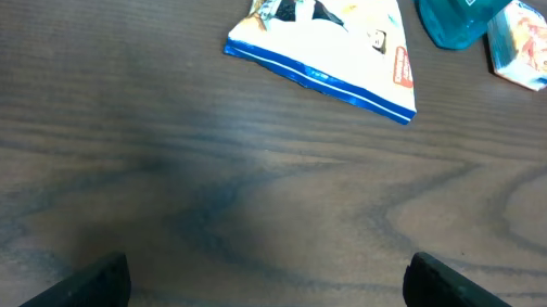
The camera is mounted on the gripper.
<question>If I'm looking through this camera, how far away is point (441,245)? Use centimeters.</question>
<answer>about 22.7 cm</answer>
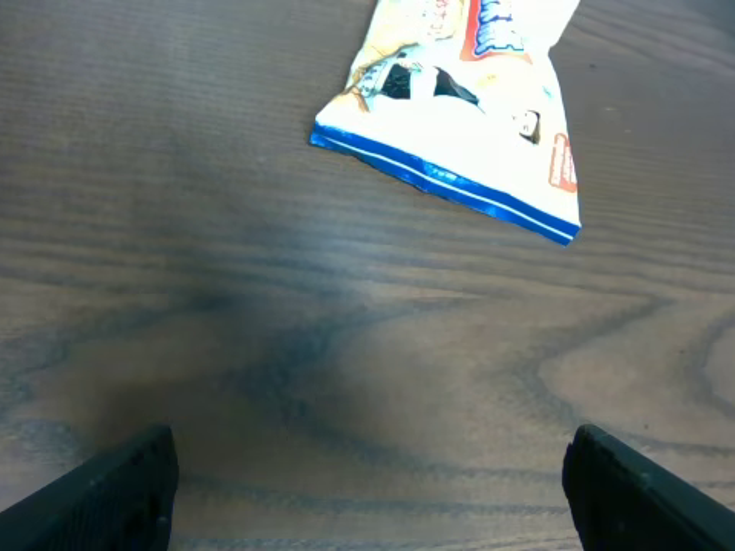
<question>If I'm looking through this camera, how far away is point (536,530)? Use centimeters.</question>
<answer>about 19.3 cm</answer>
